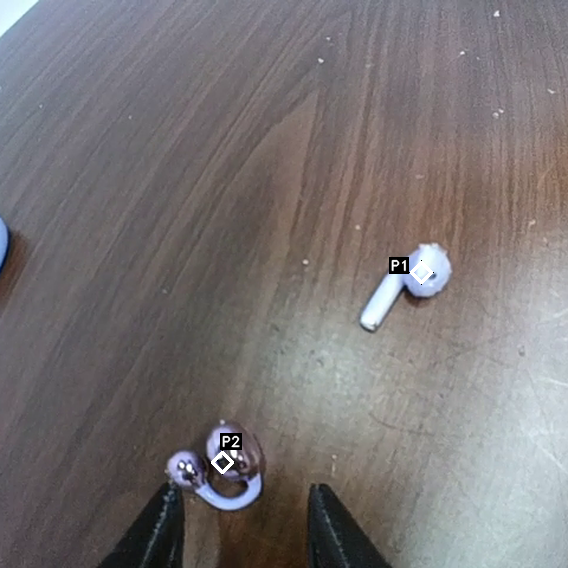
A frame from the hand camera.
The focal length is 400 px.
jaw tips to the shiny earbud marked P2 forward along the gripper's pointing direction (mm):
14
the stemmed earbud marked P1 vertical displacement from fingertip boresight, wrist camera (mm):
48 up
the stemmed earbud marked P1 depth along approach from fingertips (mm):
41
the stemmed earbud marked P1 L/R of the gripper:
right
